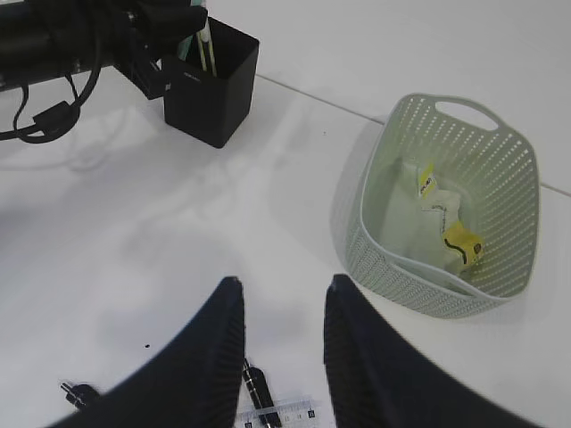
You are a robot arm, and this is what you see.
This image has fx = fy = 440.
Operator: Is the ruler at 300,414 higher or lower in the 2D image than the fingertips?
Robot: lower
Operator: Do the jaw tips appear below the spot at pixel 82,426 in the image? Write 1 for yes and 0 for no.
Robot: 0
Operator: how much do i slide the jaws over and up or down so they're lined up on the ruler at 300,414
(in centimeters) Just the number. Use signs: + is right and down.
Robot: (1.6, 22.8)
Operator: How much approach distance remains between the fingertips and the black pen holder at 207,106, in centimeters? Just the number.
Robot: 34.7
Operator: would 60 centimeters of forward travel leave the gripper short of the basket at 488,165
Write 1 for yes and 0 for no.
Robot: 0
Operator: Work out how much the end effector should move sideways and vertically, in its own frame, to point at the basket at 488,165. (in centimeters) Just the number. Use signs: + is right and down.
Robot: (23.2, 9.6)
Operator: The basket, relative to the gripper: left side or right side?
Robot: right
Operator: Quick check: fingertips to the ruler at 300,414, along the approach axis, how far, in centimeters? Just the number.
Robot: 14.6
